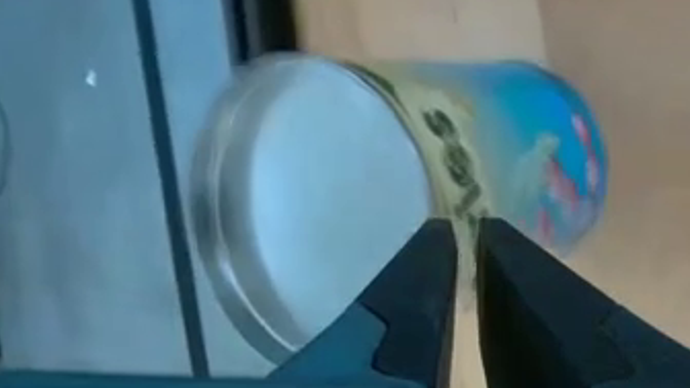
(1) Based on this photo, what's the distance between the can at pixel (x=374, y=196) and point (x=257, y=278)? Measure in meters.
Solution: 0.031 meters
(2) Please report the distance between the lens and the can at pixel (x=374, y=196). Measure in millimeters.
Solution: 116 millimeters
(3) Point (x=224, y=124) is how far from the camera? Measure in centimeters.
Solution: 13.0 centimeters
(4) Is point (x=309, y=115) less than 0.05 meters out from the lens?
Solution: nope
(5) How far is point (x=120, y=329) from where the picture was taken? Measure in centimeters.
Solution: 194.7 centimeters
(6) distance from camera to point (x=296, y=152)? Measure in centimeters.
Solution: 12.4 centimeters
